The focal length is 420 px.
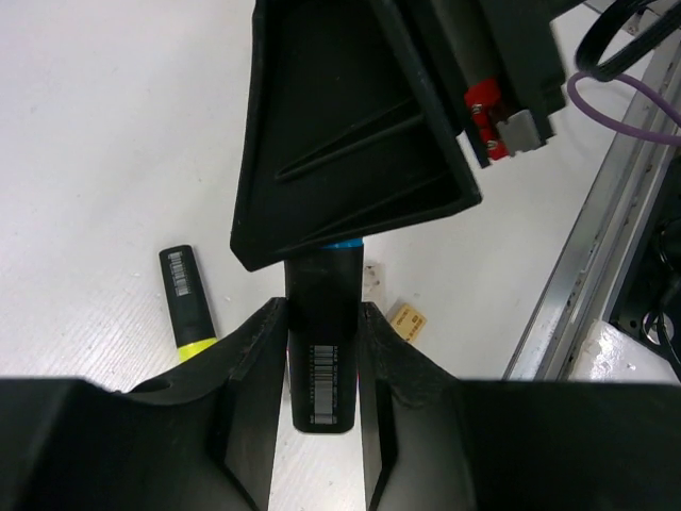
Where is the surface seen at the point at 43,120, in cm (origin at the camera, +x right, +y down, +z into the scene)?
(-23.0, -11.1, 32.2)

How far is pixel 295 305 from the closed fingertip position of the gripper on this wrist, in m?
0.01

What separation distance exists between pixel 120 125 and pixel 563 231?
1.265ft

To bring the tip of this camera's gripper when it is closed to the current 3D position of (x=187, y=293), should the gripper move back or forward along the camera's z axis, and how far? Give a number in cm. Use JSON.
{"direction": "forward", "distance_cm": 14.6}

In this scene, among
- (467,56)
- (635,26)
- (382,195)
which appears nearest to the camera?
(467,56)

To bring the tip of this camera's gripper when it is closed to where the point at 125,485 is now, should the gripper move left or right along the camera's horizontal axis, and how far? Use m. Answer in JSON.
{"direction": "left", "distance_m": 0.017}

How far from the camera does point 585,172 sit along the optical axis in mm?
386

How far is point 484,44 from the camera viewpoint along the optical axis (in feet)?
0.29

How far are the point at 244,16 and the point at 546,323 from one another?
14.83 inches

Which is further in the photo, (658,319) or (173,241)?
(658,319)

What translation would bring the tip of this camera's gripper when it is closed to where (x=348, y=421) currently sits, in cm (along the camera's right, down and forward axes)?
(1.0, 4.2, 0.4)

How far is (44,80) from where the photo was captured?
32.9 cm

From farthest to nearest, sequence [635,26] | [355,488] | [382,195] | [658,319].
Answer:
1. [635,26]
2. [658,319]
3. [355,488]
4. [382,195]

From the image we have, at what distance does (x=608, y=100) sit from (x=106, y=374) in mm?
509

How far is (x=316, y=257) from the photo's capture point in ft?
0.44

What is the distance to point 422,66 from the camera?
3.58 inches

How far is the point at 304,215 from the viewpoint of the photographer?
0.12 metres

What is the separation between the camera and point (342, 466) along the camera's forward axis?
29.6cm

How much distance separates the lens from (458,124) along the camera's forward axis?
3.85 inches

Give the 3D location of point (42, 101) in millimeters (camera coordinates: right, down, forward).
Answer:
(-233, -127, 325)

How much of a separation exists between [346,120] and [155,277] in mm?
249

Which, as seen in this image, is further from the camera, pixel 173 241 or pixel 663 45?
pixel 663 45

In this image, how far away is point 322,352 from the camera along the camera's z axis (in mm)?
144

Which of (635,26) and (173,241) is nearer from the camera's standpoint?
(173,241)

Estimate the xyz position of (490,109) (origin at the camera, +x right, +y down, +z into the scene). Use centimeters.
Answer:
(3.5, -3.4, 9.3)

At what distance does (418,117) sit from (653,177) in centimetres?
41.7

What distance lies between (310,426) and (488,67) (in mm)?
129
